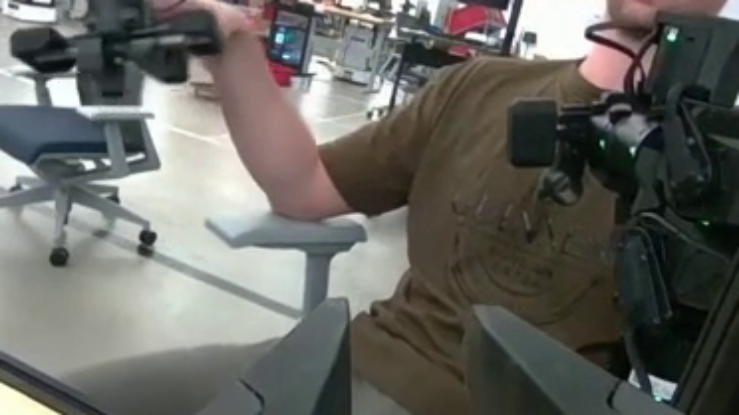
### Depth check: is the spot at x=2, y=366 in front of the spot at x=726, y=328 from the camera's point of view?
no

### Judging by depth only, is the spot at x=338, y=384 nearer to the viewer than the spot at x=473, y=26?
yes

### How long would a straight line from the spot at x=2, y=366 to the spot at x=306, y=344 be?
Roughly 37.8 cm in a straight line.

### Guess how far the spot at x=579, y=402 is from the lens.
7.0 cm.

